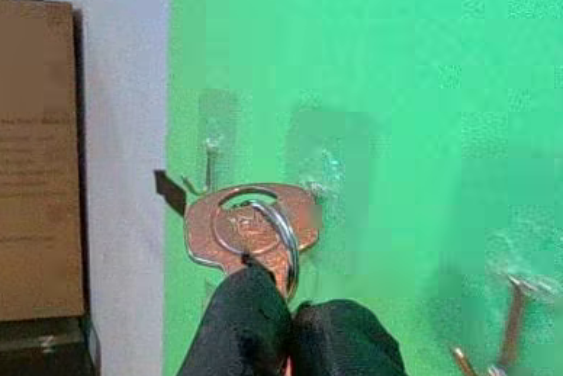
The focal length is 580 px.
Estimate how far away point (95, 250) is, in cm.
71.2
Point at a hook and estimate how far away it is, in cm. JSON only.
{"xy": [524, 289], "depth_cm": 12.8}
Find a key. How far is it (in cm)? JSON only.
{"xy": [221, 234], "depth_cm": 11.8}
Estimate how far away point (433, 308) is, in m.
0.155
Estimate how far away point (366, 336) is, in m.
0.086
